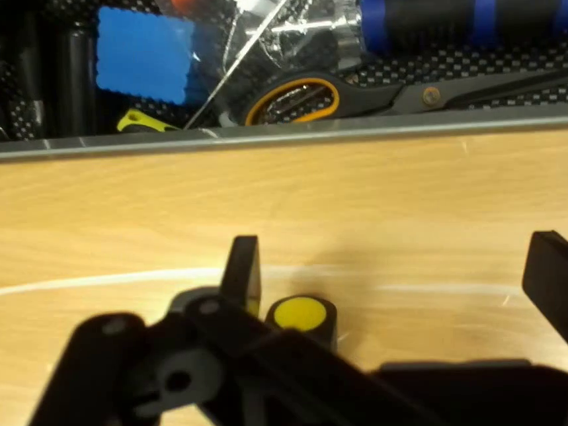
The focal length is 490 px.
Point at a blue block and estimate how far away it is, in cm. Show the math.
Pixel: (148, 43)
Opposite edges: (97, 48), (194, 64)
Apparent size = √((194 - 97)² + (64 - 48)²) = 98 px
Physical size ≈ 4.7 cm
Depth = focal length · physical size / apparent size = 490 · 4.7 / 98 = 23.5 cm
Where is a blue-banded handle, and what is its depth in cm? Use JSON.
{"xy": [406, 24], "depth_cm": 23.1}
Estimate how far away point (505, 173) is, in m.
0.191
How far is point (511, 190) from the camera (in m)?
0.192
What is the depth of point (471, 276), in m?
0.207
